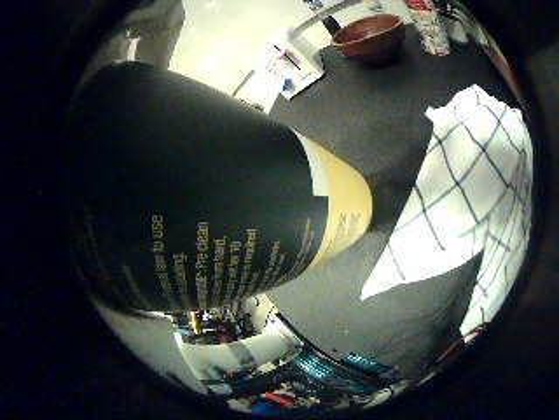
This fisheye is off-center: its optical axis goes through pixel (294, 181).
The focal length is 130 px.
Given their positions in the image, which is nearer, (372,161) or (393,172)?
(393,172)

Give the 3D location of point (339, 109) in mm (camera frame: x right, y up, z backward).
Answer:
(93, 155, -268)

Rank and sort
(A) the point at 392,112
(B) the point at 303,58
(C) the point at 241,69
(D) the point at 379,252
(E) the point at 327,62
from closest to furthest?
(D) the point at 379,252 < (A) the point at 392,112 < (B) the point at 303,58 < (E) the point at 327,62 < (C) the point at 241,69

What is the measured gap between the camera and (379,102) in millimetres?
201

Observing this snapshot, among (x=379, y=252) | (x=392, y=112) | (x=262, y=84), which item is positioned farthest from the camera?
(x=262, y=84)

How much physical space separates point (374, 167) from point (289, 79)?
382 millimetres

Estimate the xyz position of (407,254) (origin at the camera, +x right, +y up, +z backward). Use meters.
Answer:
(0.125, -0.088, -0.105)

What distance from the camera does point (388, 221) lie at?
0.145 m

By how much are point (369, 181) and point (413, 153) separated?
0.254 ft

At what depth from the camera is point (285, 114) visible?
1.425ft

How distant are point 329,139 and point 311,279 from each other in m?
0.269

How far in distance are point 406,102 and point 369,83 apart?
108 millimetres

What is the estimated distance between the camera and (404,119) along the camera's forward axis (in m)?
0.162

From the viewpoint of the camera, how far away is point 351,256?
0.162m

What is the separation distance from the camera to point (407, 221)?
0.118m

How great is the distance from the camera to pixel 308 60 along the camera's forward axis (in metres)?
0.296

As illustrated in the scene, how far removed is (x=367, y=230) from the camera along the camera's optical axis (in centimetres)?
16.0

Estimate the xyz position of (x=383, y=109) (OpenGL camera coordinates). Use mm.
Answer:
(154, 124, -193)

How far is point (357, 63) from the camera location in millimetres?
270

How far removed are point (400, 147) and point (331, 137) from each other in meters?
0.139

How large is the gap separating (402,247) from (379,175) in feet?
0.337

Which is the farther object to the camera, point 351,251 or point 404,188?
point 351,251
